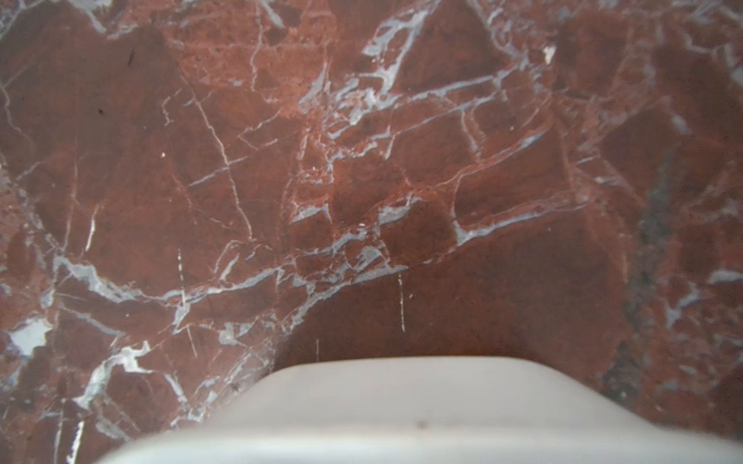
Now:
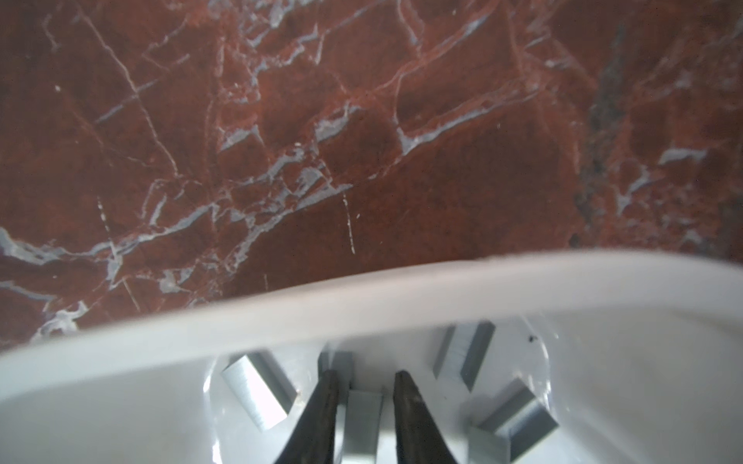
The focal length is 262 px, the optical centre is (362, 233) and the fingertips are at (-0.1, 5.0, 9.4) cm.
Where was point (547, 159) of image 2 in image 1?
[596, 266]
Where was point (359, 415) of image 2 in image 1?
out of view
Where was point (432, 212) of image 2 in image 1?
[481, 301]
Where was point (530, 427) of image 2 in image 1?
out of view
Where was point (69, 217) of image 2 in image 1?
[150, 263]
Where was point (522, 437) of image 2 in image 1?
out of view
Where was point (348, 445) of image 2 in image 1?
out of view
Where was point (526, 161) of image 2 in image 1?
[575, 265]
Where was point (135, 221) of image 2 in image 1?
[207, 274]
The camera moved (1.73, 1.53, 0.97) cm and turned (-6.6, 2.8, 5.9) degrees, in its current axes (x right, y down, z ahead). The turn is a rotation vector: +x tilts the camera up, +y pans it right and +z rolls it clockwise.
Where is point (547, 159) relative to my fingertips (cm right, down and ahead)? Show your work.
Match in image 1: (596, 266)
Lens distortion: small, but non-square pixels can throw off triangulation
Estimated depth: about 9.1 cm
Right of the camera: about 6.5 cm
Down from the camera: about -2.4 cm
Offset = (right, down, depth) - fingertips = (6.5, -2.4, 9.1) - (-0.1, 5.0, 9.4) = (6.6, -7.4, -0.3) cm
Between the fingers? no
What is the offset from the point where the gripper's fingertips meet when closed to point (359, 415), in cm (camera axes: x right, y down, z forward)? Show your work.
Match in image 1: out of view, so can't triangulate
Estimated depth: about 9.2 cm
Right of the camera: about -0.1 cm
Down from the camera: about 6.0 cm
Offset = (right, down, depth) - fingertips = (-0.1, 6.0, 9.2) - (-0.1, 5.0, 9.4) = (0.0, 1.0, -0.2) cm
Between the fingers? yes
